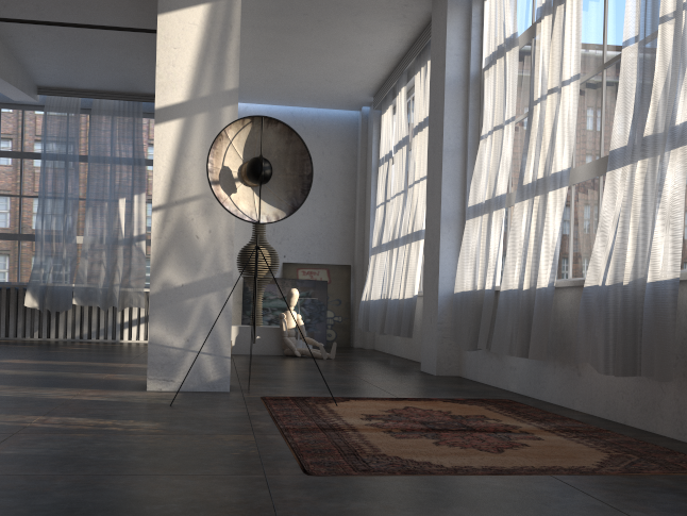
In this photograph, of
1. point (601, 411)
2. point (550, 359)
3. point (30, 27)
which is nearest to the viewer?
point (601, 411)

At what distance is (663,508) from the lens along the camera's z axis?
3004 millimetres

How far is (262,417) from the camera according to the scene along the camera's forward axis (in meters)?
5.30

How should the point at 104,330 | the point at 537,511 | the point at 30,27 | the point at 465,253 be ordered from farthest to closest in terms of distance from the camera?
the point at 104,330 → the point at 30,27 → the point at 465,253 → the point at 537,511

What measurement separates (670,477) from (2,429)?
308cm

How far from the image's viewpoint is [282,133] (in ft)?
21.4

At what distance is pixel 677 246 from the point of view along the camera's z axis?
4564 mm

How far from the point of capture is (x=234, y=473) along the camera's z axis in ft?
11.4

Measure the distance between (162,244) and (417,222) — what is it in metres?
4.85

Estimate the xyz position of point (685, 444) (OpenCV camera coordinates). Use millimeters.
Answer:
(1709, 928, 4577)

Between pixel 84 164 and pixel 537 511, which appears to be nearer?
pixel 537 511

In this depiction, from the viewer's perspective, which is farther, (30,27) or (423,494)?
(30,27)

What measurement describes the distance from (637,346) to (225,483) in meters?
2.54

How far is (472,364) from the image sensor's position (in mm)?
8727

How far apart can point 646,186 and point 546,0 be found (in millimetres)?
2577

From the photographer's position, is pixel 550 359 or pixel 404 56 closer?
pixel 550 359

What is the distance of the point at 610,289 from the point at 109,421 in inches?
110

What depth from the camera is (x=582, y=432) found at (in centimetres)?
490

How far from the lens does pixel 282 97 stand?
1524 cm

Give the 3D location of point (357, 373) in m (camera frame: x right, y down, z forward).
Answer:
(0.14, 1.13, 9.14)

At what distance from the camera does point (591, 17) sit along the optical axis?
6.53 metres

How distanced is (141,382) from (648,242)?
14.0ft

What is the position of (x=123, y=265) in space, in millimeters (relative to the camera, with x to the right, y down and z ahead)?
(-3445, 128, 15048)
